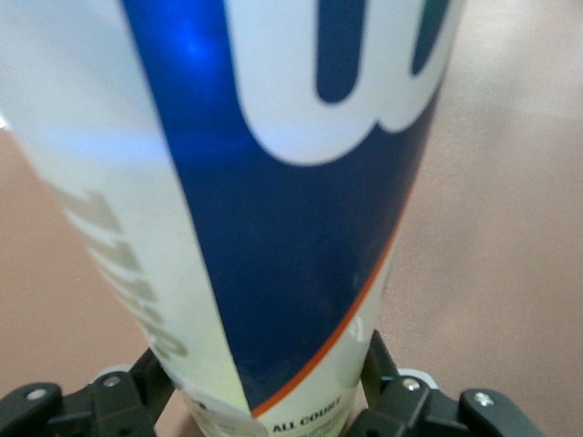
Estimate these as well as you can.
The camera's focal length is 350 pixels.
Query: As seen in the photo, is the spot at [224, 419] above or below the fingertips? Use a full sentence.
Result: In the photo, the spot at [224, 419] is below the fingertips.
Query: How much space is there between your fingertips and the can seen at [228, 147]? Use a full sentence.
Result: The distance from the fingertips to the can seen at [228, 147] is 13.2 cm.
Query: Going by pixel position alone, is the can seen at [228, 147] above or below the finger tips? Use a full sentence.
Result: In the frame, the can seen at [228, 147] is above the finger tips.
